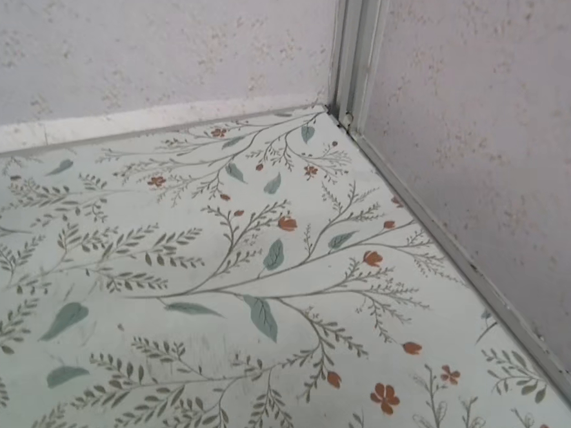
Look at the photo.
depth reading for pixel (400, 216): 37.1 cm
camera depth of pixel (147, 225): 35.1 cm
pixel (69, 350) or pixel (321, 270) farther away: pixel (321, 270)
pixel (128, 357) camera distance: 26.9 cm
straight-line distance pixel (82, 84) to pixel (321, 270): 31.1 cm
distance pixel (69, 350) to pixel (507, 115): 35.1 cm
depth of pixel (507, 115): 33.9 cm
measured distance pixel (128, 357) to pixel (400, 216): 23.6 cm
